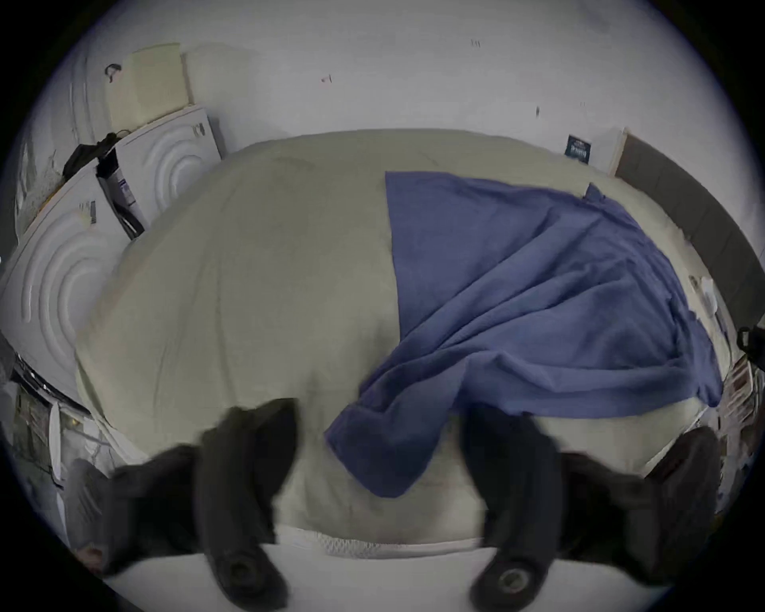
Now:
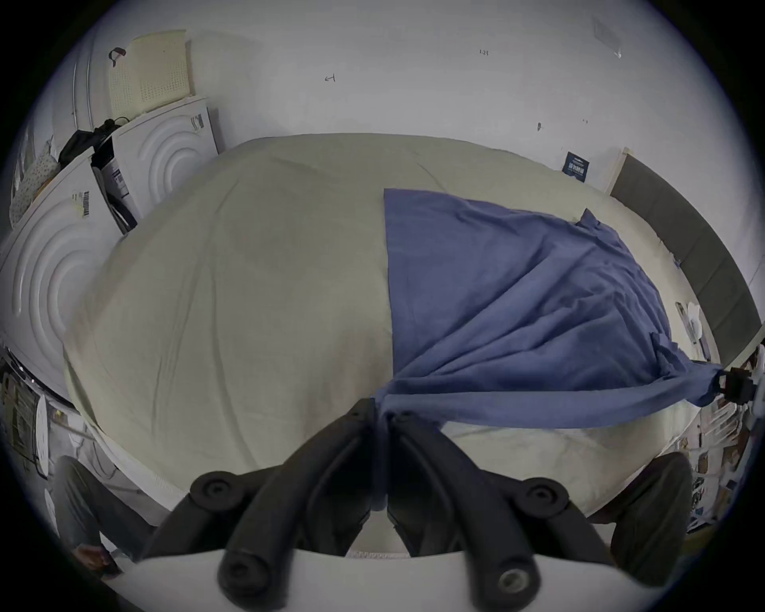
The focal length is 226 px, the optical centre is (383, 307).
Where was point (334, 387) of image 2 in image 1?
[340, 359]
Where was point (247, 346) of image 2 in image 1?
[251, 325]
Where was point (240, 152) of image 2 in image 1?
[242, 155]
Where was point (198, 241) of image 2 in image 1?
[204, 237]
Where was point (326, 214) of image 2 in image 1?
[329, 200]
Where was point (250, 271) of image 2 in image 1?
[255, 257]
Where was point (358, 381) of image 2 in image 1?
[365, 351]
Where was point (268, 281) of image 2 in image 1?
[273, 264]
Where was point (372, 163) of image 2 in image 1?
[372, 154]
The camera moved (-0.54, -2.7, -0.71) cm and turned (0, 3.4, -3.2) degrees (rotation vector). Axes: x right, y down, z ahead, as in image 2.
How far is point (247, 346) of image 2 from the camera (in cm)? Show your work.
In image 1: (251, 325)
Lens distortion: too large to triangulate
Depth by eye ≈ 18.6 cm
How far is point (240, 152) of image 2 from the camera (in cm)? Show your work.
In image 1: (242, 155)
Lens distortion: too large to triangulate
Depth by eye ≈ 64.3 cm
